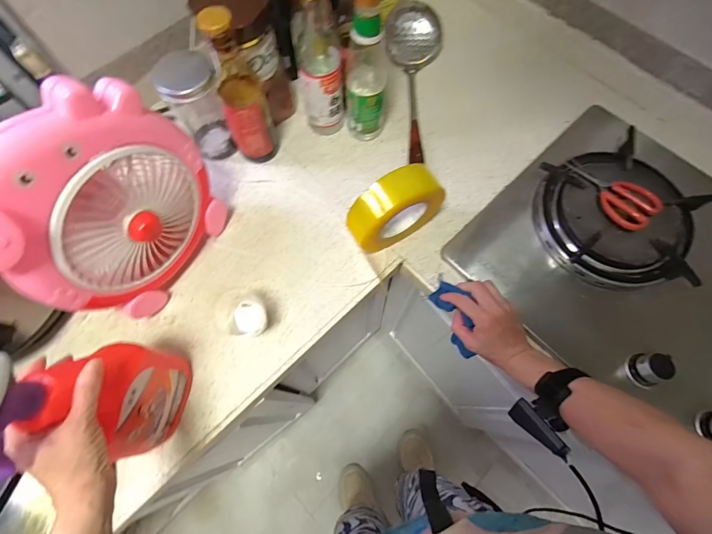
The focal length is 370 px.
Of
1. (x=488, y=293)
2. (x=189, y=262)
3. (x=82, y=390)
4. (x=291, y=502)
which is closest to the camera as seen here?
(x=82, y=390)

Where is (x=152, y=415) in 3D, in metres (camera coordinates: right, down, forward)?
(-0.244, 0.178, 0.447)

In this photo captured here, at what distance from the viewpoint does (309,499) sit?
1.224m

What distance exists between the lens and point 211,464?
1.097 m

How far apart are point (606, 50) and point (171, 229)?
813 millimetres

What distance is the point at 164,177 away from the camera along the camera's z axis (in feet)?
1.512

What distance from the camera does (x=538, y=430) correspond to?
17.81 inches

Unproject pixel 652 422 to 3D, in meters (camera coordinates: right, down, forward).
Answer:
(0.267, 0.140, 0.336)

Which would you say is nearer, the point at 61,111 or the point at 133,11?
the point at 61,111

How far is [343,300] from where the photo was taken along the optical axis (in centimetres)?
57.0

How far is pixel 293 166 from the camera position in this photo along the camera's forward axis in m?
0.664

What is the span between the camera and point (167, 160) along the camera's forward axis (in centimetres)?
45.5

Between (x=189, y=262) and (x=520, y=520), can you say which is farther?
(x=189, y=262)

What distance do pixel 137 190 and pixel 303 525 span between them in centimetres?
119.2

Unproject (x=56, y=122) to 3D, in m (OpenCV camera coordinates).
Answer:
(-0.275, -0.133, 0.343)

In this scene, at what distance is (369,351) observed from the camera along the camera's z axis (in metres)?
1.382

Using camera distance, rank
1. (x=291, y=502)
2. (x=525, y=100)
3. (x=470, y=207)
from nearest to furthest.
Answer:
(x=470, y=207), (x=525, y=100), (x=291, y=502)

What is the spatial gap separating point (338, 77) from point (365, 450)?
3.747ft

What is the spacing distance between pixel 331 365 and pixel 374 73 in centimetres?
83.6

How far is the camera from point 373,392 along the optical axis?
4.347 ft

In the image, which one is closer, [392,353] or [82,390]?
[82,390]

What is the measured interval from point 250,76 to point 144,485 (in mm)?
577

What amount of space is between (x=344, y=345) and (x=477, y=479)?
69.8 cm
